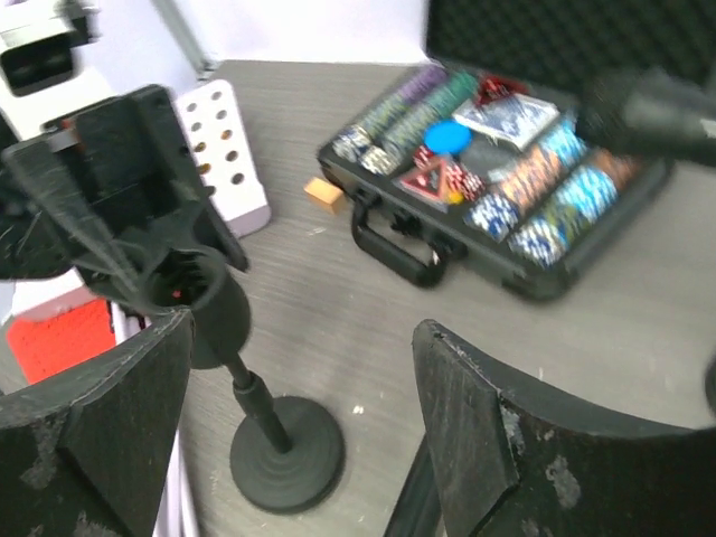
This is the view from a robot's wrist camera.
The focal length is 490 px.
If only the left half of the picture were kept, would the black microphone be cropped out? yes
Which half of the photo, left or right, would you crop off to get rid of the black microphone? right
